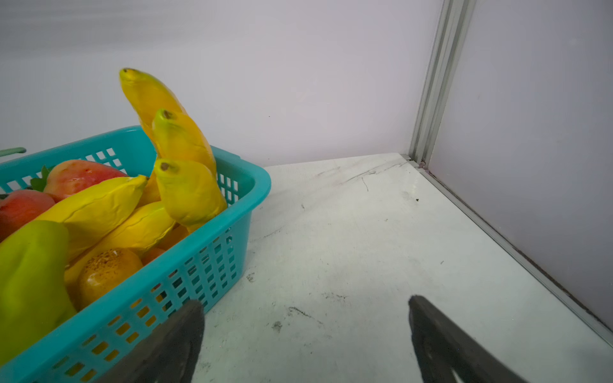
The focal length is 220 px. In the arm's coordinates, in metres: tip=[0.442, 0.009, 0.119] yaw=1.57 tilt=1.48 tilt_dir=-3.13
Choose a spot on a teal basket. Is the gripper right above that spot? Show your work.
Teal basket: at (196, 270)
Spot straight below the gripper: below the image
Offset right in the image ~ -0.076 m
Offset up in the image ~ 0.047 m
Image right, in the arm's axes = (cos(yaw), sin(yaw)) = (cos(1.57), sin(1.57)) = (0.001, 1.000)
Image up, in the arm's axes = (-sin(yaw), cos(yaw)) = (-1.000, 0.001)
Move = offset right * image right + offset up * image up = -0.076 * (0.001, 1.000) + 0.047 * (-1.000, 0.001) = (-0.047, -0.076) m
New position = tip + move = (0.442, 0.009) + (-0.047, -0.076) = (0.395, -0.067) m
Length of the move = sqrt((-0.047)**2 + (-0.076)**2) = 0.089 m
Lined up (within 0.02 m)? 0.089 >= 0.02, so no
